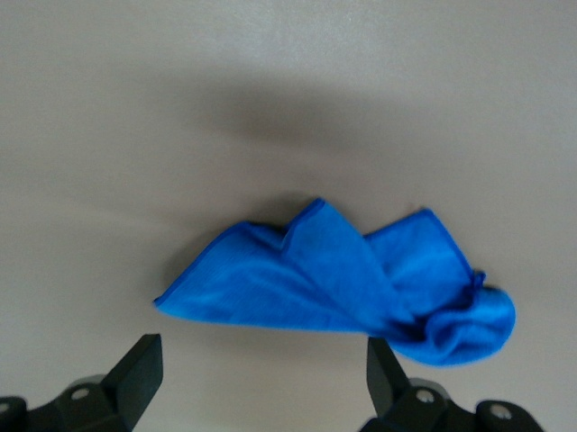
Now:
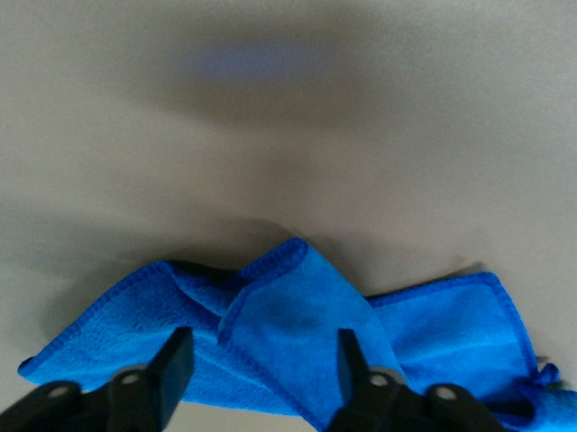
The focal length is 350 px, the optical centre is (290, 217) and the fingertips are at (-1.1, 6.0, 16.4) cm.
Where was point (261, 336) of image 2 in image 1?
[303, 256]
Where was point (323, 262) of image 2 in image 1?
[334, 210]
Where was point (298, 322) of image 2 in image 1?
[325, 246]
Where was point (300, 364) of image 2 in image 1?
[329, 273]
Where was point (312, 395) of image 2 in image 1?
[337, 292]
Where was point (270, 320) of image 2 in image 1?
[308, 247]
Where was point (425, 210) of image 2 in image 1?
[385, 176]
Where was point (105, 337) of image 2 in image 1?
[212, 269]
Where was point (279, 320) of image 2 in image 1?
[313, 247]
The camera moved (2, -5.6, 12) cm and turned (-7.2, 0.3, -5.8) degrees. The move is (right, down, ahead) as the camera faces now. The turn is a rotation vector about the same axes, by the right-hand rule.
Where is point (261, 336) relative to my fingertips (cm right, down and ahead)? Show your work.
Match in image 1: (303, 256)
Lens distortion: small
Without the rotation = (303, 256) rotated by (7.2, -0.3, 5.8) degrees = (299, 213)
Shift in y = 213 - 336 = -123 px
Pixels from centre = 213 - 217 = -4 px
Depth = (focal length * move down - pixels from centre * move ahead) / shift = (350 * (-5.6) - (-4) * 12) / (-123) = (-1960 - (-48)) / (-123) = -1912 / (-123) = 15.5 cm
Right of the camera = (x - centre x) * depth / focal length = (261 - 290) * 15.5 / 350 = -1.3 cm
Down from the camera = (y - centre y) * depth / focal length = (336 - 217) * 15.5 / 350 = 5.3 cm
From the fingertips = (right, down, depth) - fingertips = (-1.3, 5.3, 15.5) - (-1.1, 6.0, 16.4) = (-0.2, -0.7, -0.9) cm
Would the fingertips close on that exact spot? yes
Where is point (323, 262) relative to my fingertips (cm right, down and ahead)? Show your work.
Match in image 1: (334, 210)
Lens distortion: small
Without the rotation = (334, 210) rotated by (7.2, -0.3, 5.8) degrees = (335, 170)
Shift in y = 170 - 262 = -92 px
Pixels from centre = 170 - 217 = -47 px
Depth = (focal length * move down - pixels from centre * move ahead) / shift = (350 * (-5.6) - (-47) * 12) / (-92) = (-1960 - (-564)) / (-92) = -1396 / (-92) = 15.2 cm
Right of the camera = (x - centre x) * depth / focal length = (323 - 290) * 15.2 / 350 = 1.4 cm
Down from the camera = (y - centre y) * depth / focal length = (262 - 217) * 15.2 / 350 = 2.0 cm
From the fingertips = (right, down, depth) - fingertips = (1.4, 2.0, 15.2) - (-1.1, 6.0, 16.4) = (2.5, -4.0, -1.2) cm
Would the fingertips close on that exact spot? no
